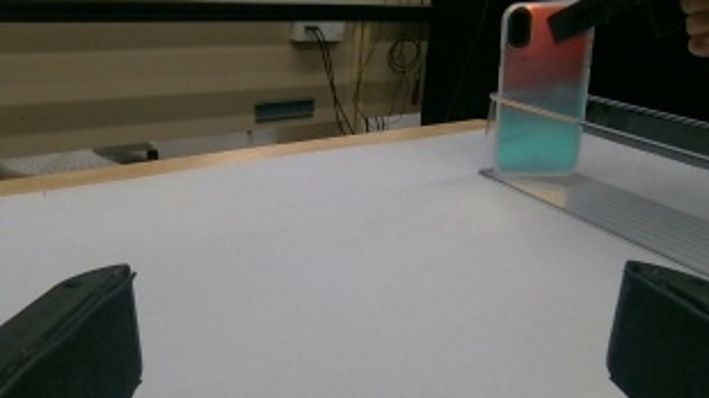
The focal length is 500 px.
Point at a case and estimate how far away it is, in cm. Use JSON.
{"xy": [545, 90], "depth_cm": 42.9}
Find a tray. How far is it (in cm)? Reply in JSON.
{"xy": [682, 236], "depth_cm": 36.8}
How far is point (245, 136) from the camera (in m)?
1.569
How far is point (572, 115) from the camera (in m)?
0.433
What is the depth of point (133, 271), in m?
0.295
